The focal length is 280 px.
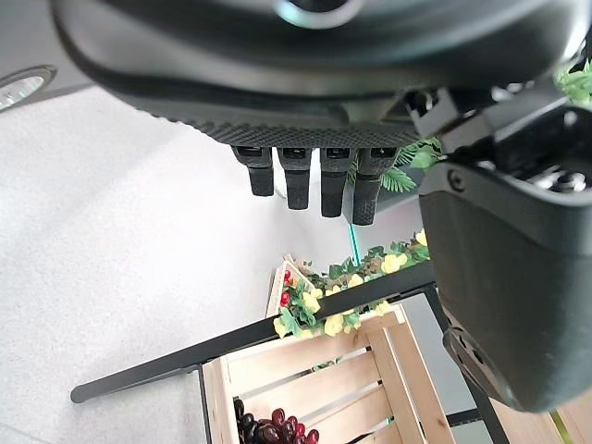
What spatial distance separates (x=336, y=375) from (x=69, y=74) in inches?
34.69

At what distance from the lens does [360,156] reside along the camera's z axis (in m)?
0.131

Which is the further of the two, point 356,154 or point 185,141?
point 185,141

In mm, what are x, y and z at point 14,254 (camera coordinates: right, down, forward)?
(-562, 43, 527)

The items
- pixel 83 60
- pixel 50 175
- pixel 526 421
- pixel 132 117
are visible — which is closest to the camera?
pixel 83 60

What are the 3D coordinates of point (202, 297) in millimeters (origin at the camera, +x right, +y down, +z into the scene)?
(-354, 214, 921)

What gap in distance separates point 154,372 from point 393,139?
1.845 ft

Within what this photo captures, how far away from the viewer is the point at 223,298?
1.009 meters

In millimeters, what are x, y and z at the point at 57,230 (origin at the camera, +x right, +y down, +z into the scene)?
(-554, -3, 615)

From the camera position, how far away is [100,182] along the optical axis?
75.1 cm

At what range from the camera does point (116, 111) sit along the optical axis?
2.935ft

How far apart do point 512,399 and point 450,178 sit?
5.6 cm

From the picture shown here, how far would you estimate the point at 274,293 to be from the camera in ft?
4.199

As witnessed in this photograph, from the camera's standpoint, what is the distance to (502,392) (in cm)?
7.0

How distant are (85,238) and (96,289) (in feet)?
0.410

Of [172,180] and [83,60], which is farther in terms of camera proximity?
[172,180]

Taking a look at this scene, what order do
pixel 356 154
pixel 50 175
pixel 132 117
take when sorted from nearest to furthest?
pixel 356 154
pixel 50 175
pixel 132 117

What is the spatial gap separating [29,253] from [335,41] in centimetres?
75.8

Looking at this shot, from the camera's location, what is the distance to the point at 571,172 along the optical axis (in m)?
0.049

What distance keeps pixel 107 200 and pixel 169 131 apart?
1.525 feet

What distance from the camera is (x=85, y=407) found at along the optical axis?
0.535 metres

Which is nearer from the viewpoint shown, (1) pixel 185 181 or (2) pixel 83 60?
(2) pixel 83 60

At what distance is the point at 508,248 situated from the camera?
2.08 inches
